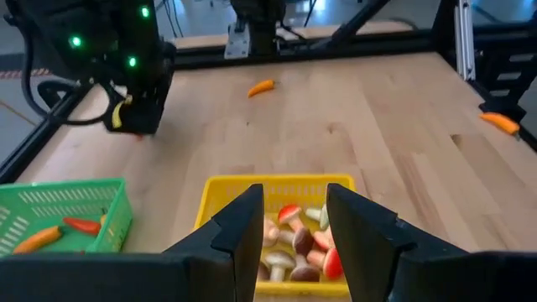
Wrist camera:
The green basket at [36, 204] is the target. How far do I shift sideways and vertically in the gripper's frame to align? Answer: 286 millimeters to the left, 109 millimeters down.
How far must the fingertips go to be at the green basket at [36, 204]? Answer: 355 millimeters.
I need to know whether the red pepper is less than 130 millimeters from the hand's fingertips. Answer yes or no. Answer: No.
